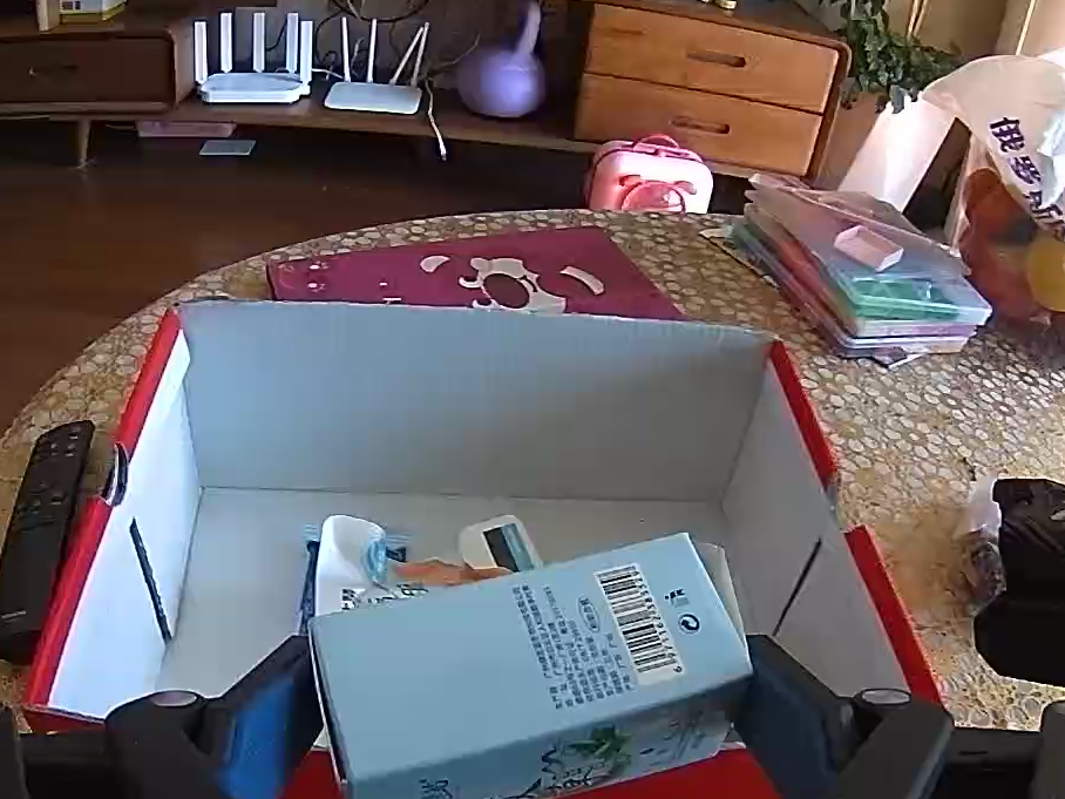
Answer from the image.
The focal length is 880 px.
Operator: Point to the black remote, then give the depth in cm.
Robot: (40, 541), 36.4cm
Operator: Where in the image do you see the light blue carton, and how far from the camera (in cm)?
Robot: (527, 682), 13.0cm
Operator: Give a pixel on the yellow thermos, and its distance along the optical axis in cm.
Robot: No yellow thermos in view.
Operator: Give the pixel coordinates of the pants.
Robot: Not visible.
